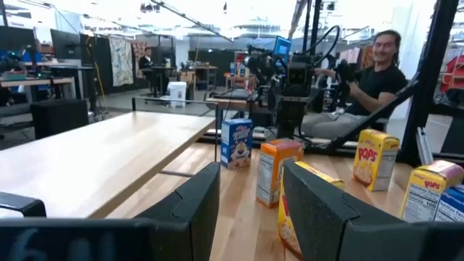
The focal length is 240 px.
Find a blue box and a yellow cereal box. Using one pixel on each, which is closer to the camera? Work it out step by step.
Blue box: pixel (237, 127), depth ≈ 58.7 cm
Yellow cereal box: pixel (378, 144), depth ≈ 50.5 cm
Depths: 50.5 < 58.7
Closer to the camera: yellow cereal box
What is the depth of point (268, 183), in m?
0.435
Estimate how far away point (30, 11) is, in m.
3.964
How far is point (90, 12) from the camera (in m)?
4.513
